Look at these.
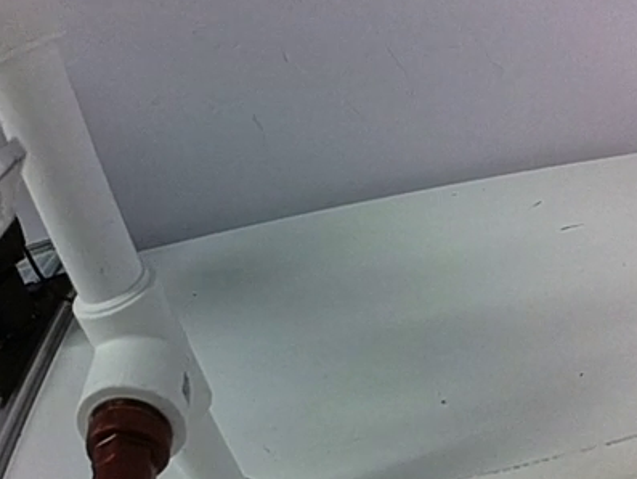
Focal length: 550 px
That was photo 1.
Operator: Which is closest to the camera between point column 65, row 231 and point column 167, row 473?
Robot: point column 65, row 231
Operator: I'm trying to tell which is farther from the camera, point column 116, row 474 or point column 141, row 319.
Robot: point column 141, row 319
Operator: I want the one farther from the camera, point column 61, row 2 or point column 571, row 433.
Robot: point column 61, row 2
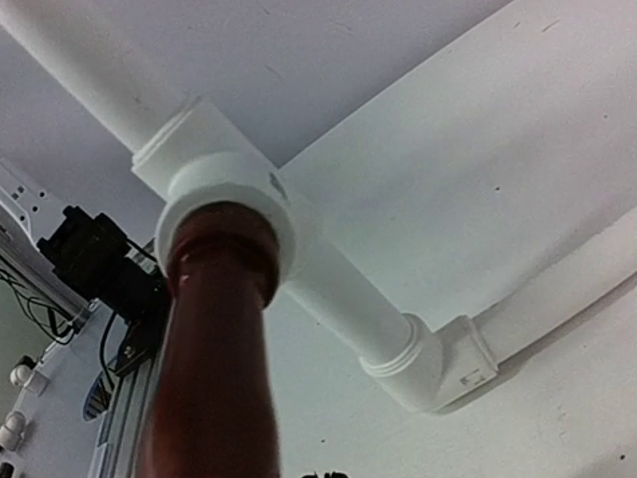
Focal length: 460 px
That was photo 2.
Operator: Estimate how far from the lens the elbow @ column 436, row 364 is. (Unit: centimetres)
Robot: approx. 19.9 cm
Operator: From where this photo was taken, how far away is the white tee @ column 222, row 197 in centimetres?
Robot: approx. 11.7 cm
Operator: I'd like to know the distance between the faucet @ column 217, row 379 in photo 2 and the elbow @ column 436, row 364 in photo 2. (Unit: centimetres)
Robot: approx. 14.8 cm
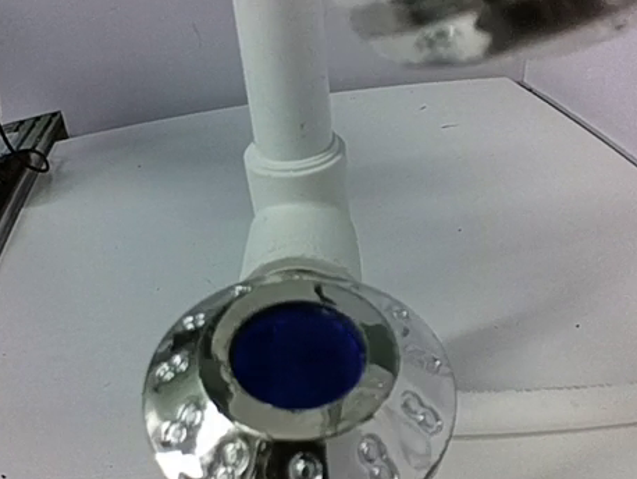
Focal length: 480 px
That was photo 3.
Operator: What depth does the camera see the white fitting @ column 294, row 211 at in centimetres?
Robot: approx. 14.9 cm
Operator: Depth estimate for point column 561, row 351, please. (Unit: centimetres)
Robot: approx. 29.3 cm
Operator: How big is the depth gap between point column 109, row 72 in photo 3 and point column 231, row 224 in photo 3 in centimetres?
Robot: approx. 17.3 cm
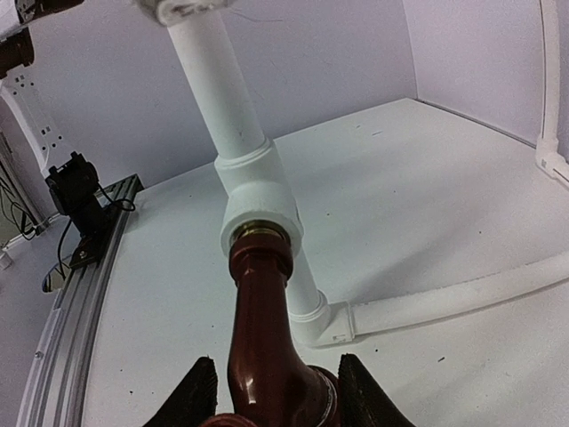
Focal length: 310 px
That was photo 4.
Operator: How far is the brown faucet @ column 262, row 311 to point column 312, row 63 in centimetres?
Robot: approx. 66.3 cm
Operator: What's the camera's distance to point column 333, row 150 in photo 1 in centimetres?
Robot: approx. 64.5 cm
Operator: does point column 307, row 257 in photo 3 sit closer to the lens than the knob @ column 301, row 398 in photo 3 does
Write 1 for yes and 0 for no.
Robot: 0
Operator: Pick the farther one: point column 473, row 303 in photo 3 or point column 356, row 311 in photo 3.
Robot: point column 473, row 303 in photo 3
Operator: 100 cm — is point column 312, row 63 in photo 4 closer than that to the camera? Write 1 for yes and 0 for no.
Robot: 1
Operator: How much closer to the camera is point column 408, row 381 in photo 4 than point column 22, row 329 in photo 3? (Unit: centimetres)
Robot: 13.6 cm
